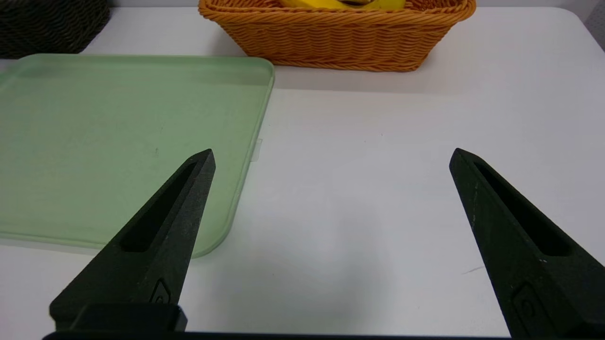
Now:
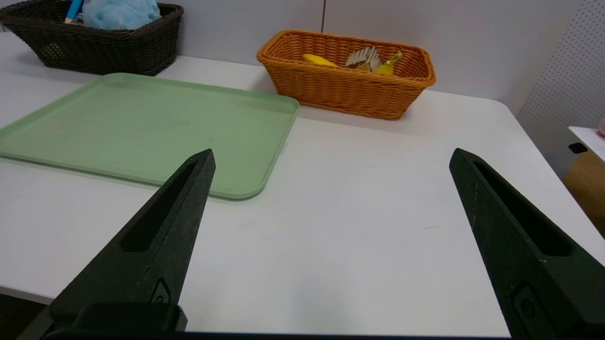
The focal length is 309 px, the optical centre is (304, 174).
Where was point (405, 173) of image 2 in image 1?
[432, 167]
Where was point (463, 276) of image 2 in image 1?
out of view
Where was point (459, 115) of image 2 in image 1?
[504, 45]
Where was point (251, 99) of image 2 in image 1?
[209, 68]
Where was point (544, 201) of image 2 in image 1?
out of view
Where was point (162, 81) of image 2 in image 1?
[90, 59]
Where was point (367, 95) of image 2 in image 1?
[368, 44]
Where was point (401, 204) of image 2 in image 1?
[430, 228]
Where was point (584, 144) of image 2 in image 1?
out of view
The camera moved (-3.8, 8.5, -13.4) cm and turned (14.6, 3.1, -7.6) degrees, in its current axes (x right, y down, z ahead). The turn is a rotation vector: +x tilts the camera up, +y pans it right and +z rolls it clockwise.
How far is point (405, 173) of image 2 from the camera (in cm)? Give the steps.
Same point in image 1: (432, 167)
Lens distortion: small
Corrected for the turn = (432, 167) rotated by (-14.6, -3.1, 7.6) degrees = (411, 263)
Parallax in y = 263 - 173 = 90 px
Pixels from centre = 263 - 174 = 89 px
Depth = (focal length * move down - pixels from centre * move ahead) / parallax = (309 * 8.5 - 89 * (-13.4)) / 90 = (2626.5 - (-1192.6)) / 90 = 3819.1 / 90 = 42.4 cm
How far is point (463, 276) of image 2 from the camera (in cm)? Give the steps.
Same point in image 1: out of view, so can't triangulate
Depth by eye ~ 29.7 cm
